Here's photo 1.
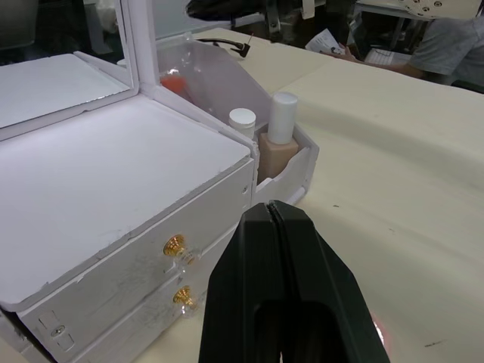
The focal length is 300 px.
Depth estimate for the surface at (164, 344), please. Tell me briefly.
The camera is 214 mm from the surface at (164, 344).
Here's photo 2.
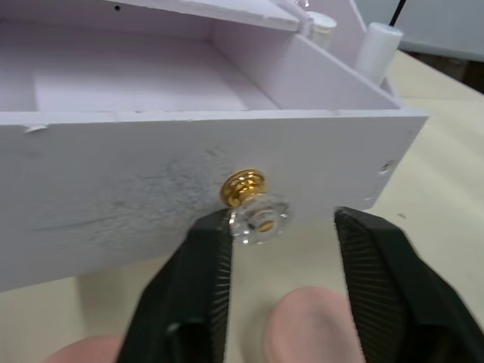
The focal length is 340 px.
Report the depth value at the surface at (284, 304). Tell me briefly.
Somewhere near 169 mm.
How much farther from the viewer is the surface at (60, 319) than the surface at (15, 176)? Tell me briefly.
76 mm, approximately.
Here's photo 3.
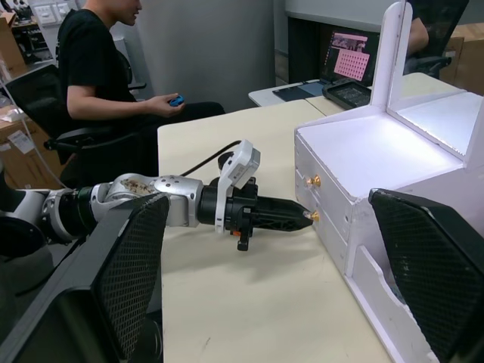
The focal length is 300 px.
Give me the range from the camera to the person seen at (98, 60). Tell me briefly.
It's roughly 971 mm from the lens.
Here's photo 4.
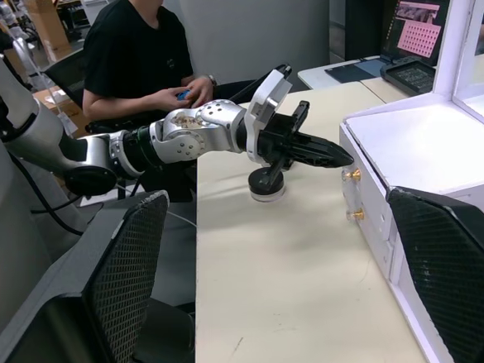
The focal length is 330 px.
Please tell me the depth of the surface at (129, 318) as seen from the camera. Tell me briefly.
It's about 71 mm away.
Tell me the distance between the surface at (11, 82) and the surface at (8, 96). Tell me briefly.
Best guess: 18 mm.
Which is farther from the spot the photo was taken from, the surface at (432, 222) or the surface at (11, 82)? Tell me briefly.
It's the surface at (11, 82).
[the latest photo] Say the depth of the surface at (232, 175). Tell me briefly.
Around 536 mm.
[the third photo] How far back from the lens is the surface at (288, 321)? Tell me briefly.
303 mm.
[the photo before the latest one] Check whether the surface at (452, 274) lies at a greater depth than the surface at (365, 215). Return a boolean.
false
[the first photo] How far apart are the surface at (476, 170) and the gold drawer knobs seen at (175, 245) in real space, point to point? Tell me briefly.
Looks like 422 mm.
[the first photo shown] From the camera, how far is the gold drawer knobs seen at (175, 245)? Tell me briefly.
Roughly 170 mm from the viewpoint.
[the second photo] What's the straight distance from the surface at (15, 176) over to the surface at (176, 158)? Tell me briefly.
Somewhere around 33 mm.
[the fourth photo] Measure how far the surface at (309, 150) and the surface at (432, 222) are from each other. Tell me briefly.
Estimated: 288 mm.
